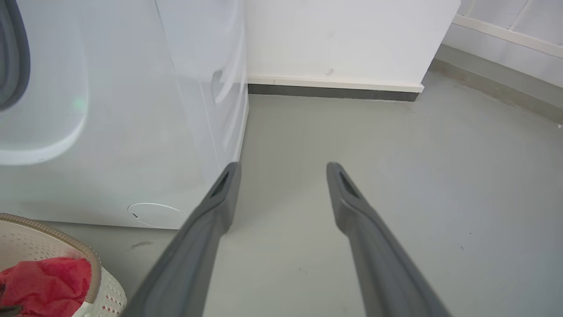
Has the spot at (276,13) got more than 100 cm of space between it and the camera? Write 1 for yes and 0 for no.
0
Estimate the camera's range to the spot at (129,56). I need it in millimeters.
189 mm
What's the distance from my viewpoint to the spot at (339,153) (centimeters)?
68.0 cm
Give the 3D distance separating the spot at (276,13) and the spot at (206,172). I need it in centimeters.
62.8 cm
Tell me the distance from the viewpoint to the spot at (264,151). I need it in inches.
26.7 in
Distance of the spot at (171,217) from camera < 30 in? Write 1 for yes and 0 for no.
1
